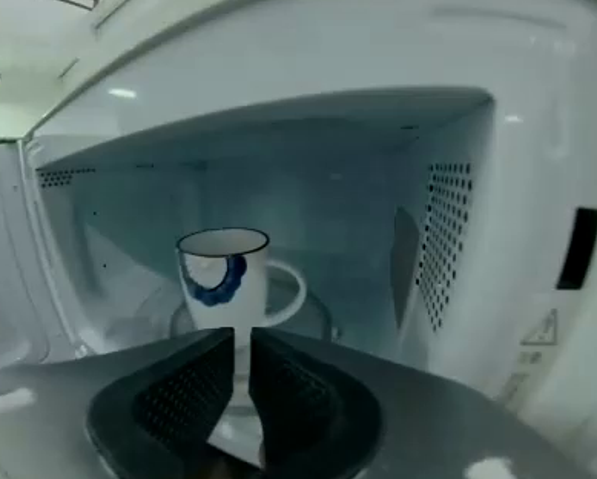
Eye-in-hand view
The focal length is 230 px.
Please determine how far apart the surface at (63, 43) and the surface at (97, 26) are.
About 372 millimeters
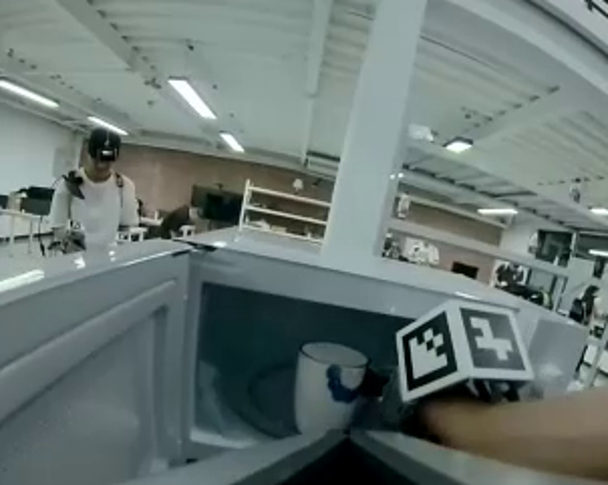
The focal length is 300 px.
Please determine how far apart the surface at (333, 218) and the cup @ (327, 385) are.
About 1050 millimeters
